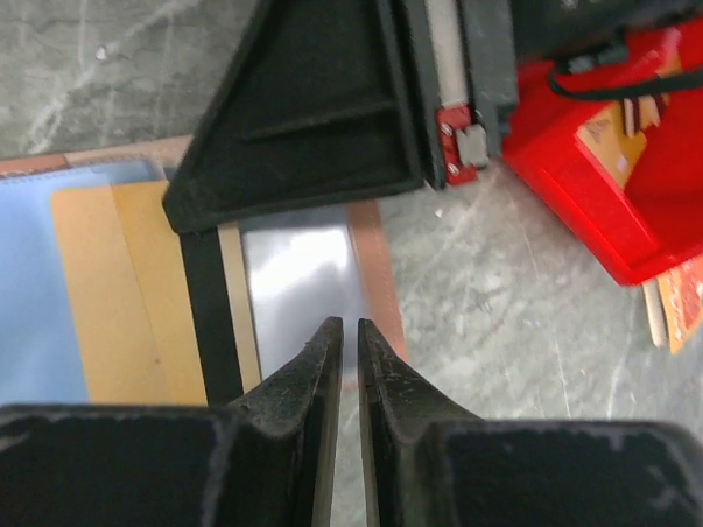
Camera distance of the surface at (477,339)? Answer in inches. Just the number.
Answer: 9.3
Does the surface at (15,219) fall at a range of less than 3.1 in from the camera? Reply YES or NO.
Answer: NO
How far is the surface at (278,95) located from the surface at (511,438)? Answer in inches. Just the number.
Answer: 4.6
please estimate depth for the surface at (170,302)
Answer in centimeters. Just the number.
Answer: 14.9
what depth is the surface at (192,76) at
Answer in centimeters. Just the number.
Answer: 16.2
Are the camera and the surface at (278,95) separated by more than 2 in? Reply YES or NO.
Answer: YES
